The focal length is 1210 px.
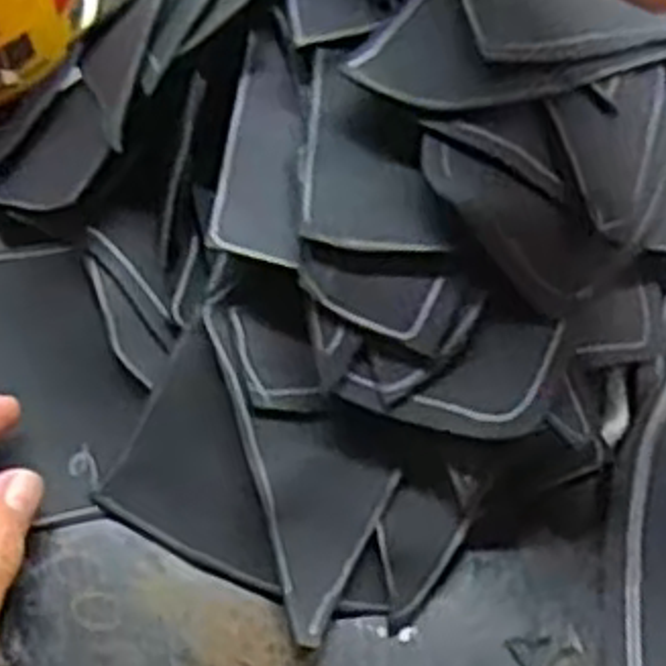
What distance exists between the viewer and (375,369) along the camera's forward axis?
346mm

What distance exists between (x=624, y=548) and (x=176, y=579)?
5.28 inches

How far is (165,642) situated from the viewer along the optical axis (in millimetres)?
355

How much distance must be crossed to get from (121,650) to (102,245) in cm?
12.4

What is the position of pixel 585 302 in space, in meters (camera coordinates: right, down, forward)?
(0.073, -0.009, 0.360)

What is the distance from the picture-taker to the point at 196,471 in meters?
0.369

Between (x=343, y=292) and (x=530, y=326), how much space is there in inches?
2.19

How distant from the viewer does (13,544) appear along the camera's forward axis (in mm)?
339

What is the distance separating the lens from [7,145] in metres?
0.409

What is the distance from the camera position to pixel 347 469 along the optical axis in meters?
0.358

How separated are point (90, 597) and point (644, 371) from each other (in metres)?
0.187

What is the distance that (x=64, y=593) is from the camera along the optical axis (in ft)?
1.177

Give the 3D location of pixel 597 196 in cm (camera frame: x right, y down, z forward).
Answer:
(7.4, -3.8, 34.8)

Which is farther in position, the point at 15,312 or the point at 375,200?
the point at 15,312

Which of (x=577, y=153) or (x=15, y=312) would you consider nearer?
(x=577, y=153)

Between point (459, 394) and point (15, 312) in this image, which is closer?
point (459, 394)

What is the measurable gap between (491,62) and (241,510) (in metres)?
0.149

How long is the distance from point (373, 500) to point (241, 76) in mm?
131

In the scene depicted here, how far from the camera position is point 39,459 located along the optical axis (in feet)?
1.230

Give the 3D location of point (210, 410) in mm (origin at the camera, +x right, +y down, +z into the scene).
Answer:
(-37, 24, 369)

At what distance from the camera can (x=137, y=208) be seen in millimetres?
383
